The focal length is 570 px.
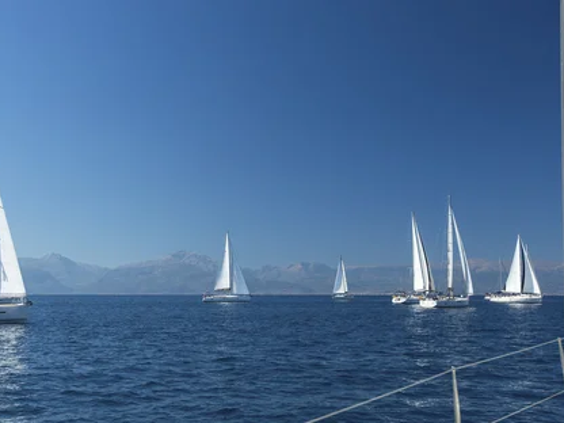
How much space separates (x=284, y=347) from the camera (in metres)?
37.1

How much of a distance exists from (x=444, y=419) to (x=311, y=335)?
2946 cm

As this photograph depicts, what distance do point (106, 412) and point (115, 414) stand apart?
1.34ft

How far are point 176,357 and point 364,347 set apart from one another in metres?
12.6

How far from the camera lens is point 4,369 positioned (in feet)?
88.8

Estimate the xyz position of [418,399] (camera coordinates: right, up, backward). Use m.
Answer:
(4.90, -6.80, -21.08)

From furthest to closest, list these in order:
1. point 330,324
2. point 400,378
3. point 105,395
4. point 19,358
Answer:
point 330,324 > point 19,358 > point 400,378 > point 105,395

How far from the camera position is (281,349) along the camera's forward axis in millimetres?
36316

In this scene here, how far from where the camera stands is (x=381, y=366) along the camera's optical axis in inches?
1149

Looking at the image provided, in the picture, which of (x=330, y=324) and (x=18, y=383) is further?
(x=330, y=324)

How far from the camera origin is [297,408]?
19036mm

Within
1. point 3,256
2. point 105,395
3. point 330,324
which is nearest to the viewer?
point 105,395

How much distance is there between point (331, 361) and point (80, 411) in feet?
50.2

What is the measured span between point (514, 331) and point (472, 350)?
20867mm

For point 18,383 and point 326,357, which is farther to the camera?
point 326,357

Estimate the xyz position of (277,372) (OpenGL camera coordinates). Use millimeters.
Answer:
(-244, -7498, -26593)

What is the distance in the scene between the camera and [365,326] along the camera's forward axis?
60408 millimetres

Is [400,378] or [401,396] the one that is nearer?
[401,396]

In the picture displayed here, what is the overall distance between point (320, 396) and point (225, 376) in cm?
594

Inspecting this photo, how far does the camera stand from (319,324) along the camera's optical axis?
2469 inches

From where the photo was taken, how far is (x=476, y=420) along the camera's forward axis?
17984mm

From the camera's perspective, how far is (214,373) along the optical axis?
2625 cm

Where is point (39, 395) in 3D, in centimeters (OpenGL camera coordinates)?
(-922, -702, -2098)
